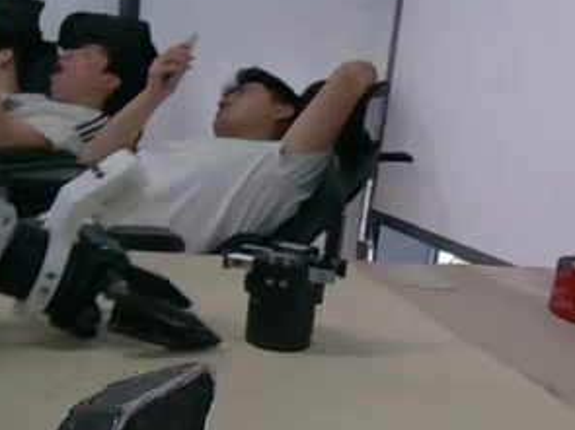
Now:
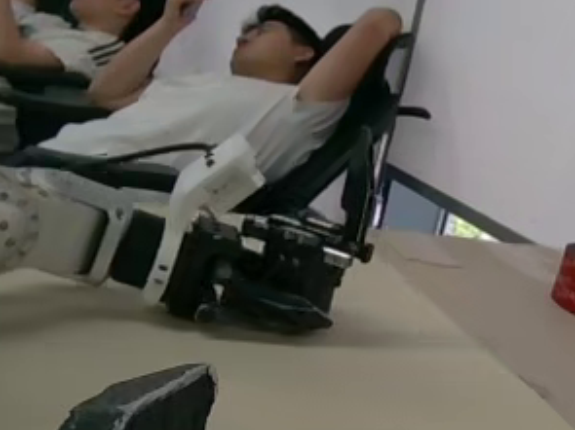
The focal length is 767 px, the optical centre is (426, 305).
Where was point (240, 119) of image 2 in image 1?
[228, 178]
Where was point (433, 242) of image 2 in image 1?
[427, 269]
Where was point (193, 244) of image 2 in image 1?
moved
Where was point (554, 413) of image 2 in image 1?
[562, 407]
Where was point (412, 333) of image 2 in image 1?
[416, 347]
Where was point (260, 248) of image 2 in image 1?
moved
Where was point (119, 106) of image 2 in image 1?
hidden
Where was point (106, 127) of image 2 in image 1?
hidden
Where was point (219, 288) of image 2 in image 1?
moved
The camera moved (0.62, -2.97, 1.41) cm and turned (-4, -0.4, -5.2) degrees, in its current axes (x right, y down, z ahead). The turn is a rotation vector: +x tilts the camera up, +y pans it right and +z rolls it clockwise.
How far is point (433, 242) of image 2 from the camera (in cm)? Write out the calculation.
Match in image 1: (427, 269)
Lens distortion: small
With the camera's turn undone = (427, 269) rotated by (4, 0.4, 5.2) degrees = (438, 216)
Shift in y = 216 - 242 = -26 px
Pixels from centre = 216 - 305 = -89 px
Depth = (focal length · move down - pixels from centre · move ahead) / shift = (767 · (-2.97) - (-89) · 1.41) / (-26) = (-2277.99 - (-125.49)) / (-26) = -2152.5 / (-26) = 82.8 cm
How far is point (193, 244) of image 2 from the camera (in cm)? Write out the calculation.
Match in image 1: it moved, so can't triangulate
Depth ≈ 47.6 cm
